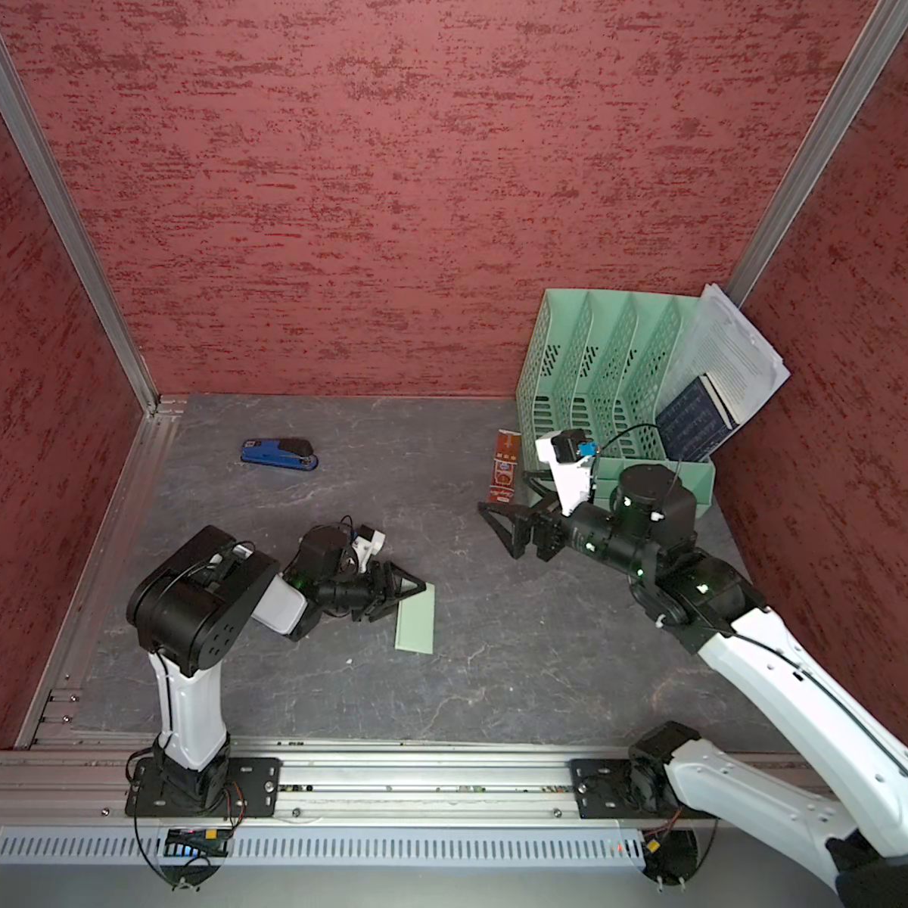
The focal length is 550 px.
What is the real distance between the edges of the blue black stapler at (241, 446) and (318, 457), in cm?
15.4
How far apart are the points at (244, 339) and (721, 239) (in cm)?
92.6
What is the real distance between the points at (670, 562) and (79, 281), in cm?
104.6
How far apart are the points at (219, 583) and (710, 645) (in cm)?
48.1
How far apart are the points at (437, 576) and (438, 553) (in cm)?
4.8
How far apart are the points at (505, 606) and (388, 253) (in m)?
0.65
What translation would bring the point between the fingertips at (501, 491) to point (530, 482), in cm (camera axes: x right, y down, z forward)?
4.3, -1.1, 2.1
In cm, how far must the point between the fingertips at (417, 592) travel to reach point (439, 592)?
5.0
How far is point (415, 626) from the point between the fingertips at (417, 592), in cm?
5.5
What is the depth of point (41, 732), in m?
0.82
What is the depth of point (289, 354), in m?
1.18
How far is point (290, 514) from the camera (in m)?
1.04
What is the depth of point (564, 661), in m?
0.87
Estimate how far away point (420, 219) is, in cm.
94.0
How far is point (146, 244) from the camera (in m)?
0.98
